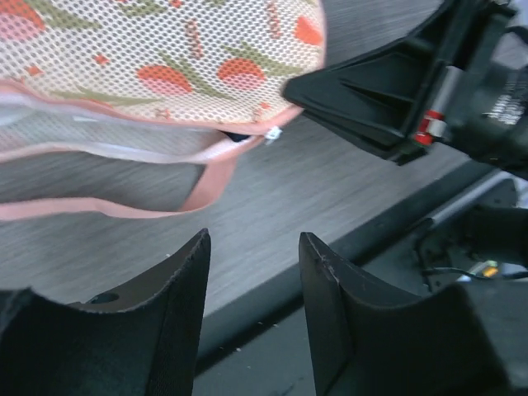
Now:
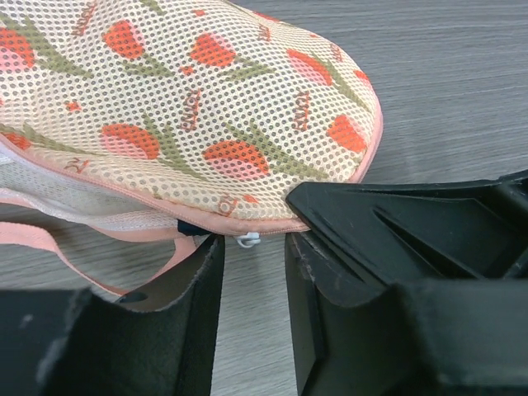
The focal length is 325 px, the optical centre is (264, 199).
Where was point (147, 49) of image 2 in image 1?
out of view
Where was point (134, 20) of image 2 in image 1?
out of view
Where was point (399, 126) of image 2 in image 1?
[336, 17]
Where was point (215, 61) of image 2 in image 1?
out of view
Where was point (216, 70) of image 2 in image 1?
out of view
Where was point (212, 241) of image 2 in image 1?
on the gripper
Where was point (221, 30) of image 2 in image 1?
out of view
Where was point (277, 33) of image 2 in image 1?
out of view
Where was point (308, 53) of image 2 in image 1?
out of view
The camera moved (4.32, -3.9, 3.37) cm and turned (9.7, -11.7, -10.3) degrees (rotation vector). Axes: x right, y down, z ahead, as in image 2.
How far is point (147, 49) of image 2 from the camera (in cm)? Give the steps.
In image 1: out of view, so can't triangulate
Depth ≈ 14.5 cm
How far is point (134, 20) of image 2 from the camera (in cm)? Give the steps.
In image 1: out of view, so can't triangulate
Depth ≈ 14.6 cm
